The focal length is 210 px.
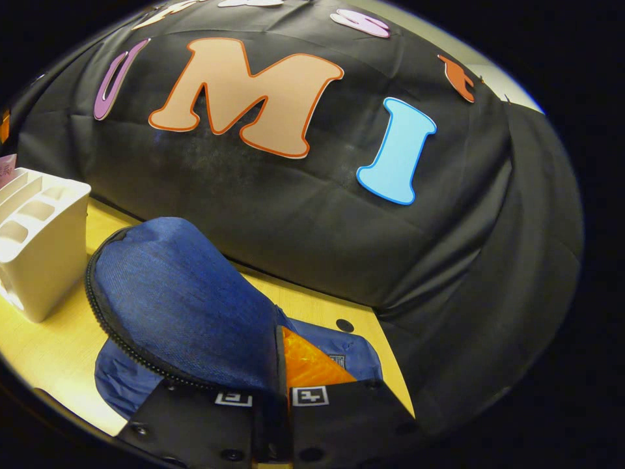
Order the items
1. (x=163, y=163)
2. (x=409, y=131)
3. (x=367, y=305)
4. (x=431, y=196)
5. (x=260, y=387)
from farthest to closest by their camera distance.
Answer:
(x=367, y=305) > (x=431, y=196) > (x=409, y=131) > (x=163, y=163) > (x=260, y=387)

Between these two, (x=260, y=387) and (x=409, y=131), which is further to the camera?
(x=409, y=131)

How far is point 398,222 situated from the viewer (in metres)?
0.49

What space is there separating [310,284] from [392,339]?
425 millimetres

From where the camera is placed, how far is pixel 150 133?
1.067 feet

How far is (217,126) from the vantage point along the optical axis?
0.35 m

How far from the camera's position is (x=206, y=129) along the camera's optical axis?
349 mm

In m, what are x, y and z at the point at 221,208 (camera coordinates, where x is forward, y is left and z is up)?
(0.436, 0.204, 0.068)

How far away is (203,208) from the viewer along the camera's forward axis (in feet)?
1.42

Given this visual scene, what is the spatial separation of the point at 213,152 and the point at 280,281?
1.315 ft

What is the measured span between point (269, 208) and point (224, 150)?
17.7 cm

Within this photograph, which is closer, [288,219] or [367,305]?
[288,219]

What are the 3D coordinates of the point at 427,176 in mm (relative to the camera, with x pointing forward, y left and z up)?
(461, -300, 166)

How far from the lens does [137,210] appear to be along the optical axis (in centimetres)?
41.9

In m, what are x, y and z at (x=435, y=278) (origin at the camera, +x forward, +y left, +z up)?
(0.571, -0.396, -0.149)

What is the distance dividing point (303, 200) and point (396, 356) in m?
0.76

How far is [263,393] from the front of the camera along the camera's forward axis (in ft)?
0.22

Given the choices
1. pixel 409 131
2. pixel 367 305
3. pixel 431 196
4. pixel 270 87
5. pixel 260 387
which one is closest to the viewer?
pixel 260 387

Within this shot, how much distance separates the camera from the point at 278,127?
1.239 ft

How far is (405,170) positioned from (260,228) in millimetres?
382

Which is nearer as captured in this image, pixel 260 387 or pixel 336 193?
pixel 260 387

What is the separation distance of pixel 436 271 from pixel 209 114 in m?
0.75

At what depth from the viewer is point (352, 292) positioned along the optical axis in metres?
0.56
